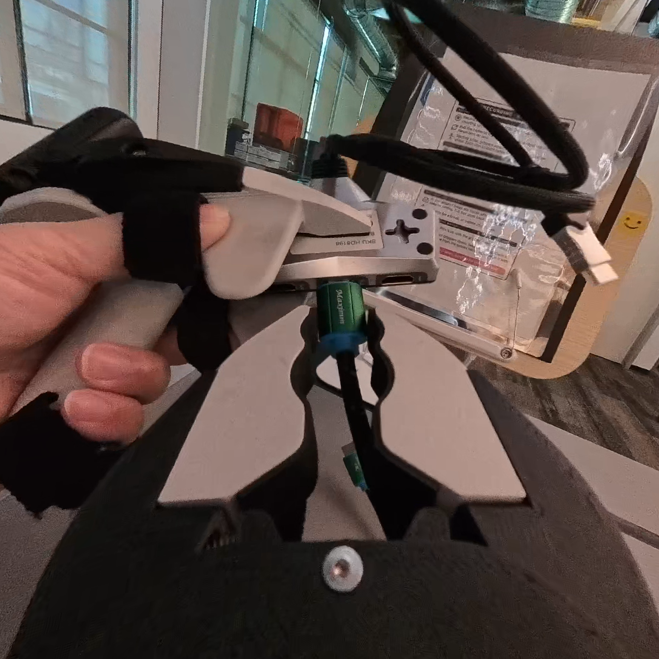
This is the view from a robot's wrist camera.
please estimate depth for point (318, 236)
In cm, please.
Approx. 15.3 centimetres
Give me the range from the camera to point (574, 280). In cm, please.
Approx. 34.5 centimetres
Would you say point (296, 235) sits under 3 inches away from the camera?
No
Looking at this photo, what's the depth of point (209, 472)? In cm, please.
Approx. 7.0 centimetres
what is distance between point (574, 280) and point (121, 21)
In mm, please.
Approx. 3594 millimetres
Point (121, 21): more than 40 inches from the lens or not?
Yes
